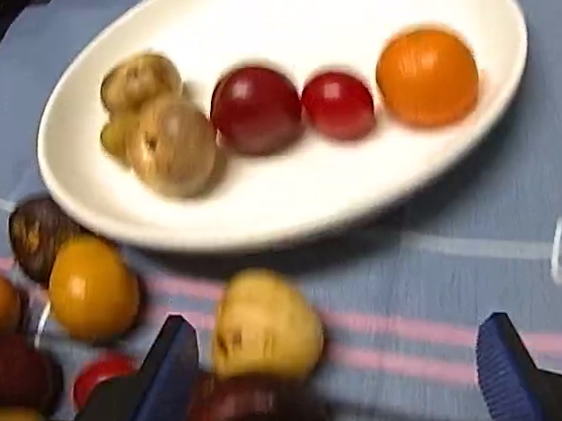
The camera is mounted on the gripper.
Q: In camera-relative terms, what left/right, up/down and forward/back movement carries the red tomato at (335, 98) to the position of the dark red apple at (253, 103)?
a. 3.5 cm to the left, then 0.2 cm down, then 0.2 cm back
b. 3.5 cm to the right, then 0.2 cm down, then 0.2 cm back
A: a
Q: Can you confirm whether the red tomato at (335, 98) is wider than 1.7 cm?
a. Yes
b. No
A: a
Q: is the dark red apple at (253, 103) more than 10 cm across
a. No
b. Yes
A: a
